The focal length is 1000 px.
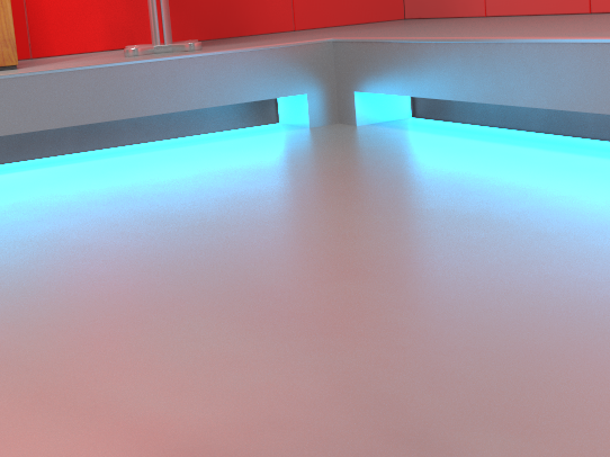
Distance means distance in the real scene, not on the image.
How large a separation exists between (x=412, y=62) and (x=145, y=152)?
75cm

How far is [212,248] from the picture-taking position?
1.61 m

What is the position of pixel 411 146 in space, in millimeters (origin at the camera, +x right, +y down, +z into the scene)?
(258, -199, 2435)

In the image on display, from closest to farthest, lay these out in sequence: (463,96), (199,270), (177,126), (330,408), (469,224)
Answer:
1. (330,408)
2. (199,270)
3. (469,224)
4. (463,96)
5. (177,126)

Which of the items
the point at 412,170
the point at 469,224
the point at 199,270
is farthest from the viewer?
the point at 412,170

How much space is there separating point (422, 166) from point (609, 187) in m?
0.46

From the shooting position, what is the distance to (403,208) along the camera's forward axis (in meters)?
1.78

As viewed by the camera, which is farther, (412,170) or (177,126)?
(177,126)

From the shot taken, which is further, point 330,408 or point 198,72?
point 198,72

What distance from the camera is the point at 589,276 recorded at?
1319 millimetres

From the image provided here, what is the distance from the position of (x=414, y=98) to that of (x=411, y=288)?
1.69m

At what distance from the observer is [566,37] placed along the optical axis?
81.7 inches

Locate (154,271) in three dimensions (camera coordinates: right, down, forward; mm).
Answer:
(-225, 65, 1496)

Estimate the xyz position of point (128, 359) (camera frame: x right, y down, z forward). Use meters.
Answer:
(-0.20, 0.15, 1.14)

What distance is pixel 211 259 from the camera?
5.06ft

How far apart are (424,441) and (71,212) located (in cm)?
125

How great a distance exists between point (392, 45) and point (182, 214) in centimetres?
100

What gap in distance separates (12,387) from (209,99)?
174cm

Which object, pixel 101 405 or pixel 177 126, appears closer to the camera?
pixel 101 405

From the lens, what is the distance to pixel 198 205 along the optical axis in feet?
6.39

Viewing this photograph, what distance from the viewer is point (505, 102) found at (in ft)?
7.48

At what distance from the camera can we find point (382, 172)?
2.13 metres

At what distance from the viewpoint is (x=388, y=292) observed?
132 centimetres
